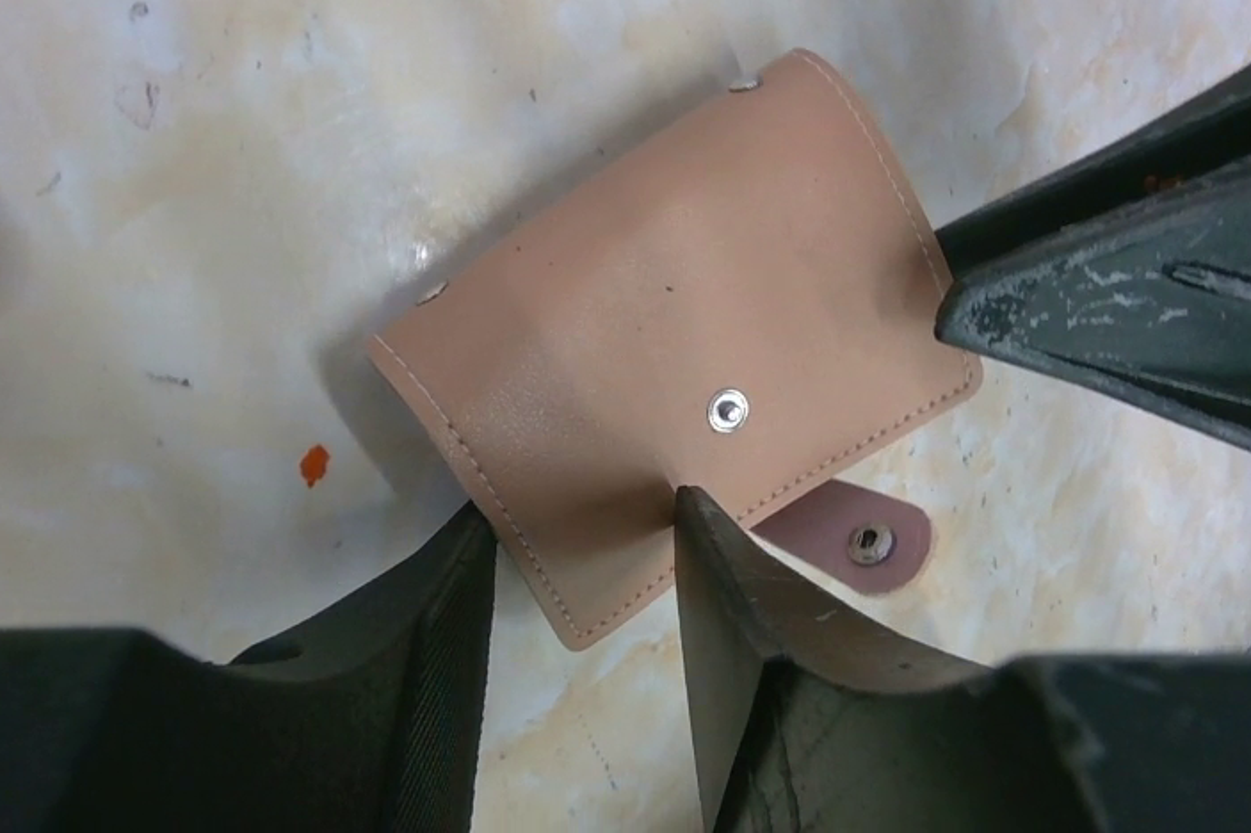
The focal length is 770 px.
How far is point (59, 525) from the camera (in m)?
0.117
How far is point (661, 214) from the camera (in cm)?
13.6
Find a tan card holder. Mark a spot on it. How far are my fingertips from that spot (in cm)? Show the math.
Where the fingertips would meet: pixel (591, 506), depth ≈ 14.9 cm
Tan card holder: pixel (680, 339), depth ≈ 14.0 cm
Ahead = object depth - fingertip depth = 14.0 - 14.9 = -0.9 cm
Right of the fingertips ≈ 1.6 cm
Down from the fingertips ≈ -3.1 cm
Distance = √(ahead² + right² + down²) = √((-0.9)² + 1.6² + (-3.1)²) = 3.6 cm
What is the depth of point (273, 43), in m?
0.125
